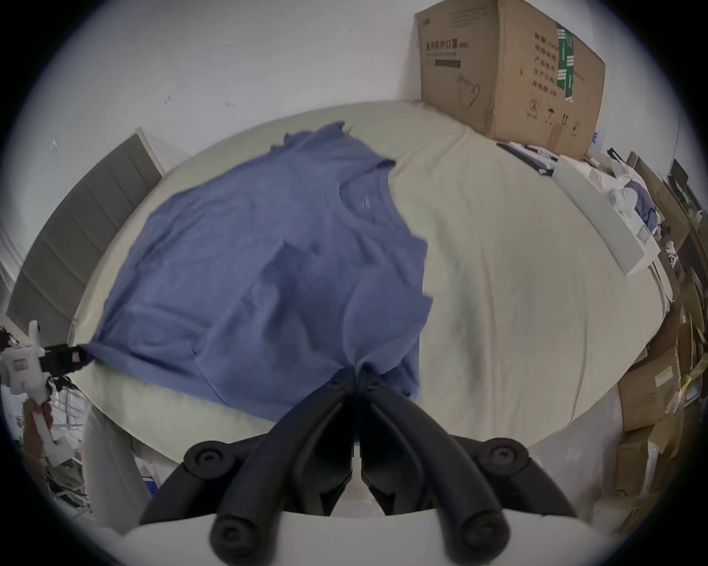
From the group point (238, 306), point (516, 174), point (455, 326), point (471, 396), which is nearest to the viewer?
point (471, 396)

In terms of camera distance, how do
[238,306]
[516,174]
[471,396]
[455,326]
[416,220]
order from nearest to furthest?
[471,396] → [455,326] → [238,306] → [416,220] → [516,174]

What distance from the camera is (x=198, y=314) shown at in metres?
0.209

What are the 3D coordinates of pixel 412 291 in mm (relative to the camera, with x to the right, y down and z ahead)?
(54, 7, 187)

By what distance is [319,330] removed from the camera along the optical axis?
7.08 inches

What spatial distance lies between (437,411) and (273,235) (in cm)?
26.1

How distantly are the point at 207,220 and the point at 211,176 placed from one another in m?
0.261

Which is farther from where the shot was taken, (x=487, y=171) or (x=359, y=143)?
(x=359, y=143)

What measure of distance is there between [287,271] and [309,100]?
3.247 feet

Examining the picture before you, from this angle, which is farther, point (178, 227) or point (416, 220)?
point (178, 227)

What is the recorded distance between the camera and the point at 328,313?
18.6 cm

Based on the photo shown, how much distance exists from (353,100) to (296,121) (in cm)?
33.5

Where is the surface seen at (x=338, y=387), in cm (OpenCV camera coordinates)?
(-0.7, 4.5, 8.3)

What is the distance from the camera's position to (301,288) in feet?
0.669

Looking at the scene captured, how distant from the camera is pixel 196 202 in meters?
0.356

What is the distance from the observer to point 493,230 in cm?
21.5

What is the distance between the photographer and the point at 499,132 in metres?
0.388

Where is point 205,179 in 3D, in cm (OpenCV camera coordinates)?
(-41.5, -29.1, 44.4)

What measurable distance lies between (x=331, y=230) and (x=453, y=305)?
155 mm

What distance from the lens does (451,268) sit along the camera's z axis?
0.635ft

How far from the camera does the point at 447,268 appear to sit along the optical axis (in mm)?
194

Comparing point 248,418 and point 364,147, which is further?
point 364,147

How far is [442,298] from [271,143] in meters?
0.619
